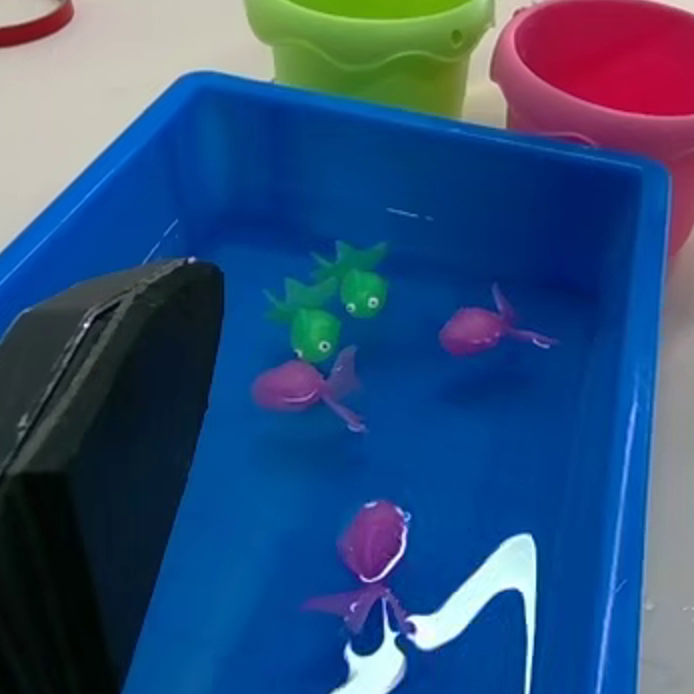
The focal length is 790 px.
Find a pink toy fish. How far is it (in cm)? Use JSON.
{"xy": [289, 389], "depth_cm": 27.1}
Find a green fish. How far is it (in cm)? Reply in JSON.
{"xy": [363, 291], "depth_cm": 30.7}
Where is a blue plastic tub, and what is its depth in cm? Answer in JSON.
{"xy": [243, 175], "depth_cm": 33.0}
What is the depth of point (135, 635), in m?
0.07
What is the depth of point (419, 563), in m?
0.23
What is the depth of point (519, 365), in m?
0.29
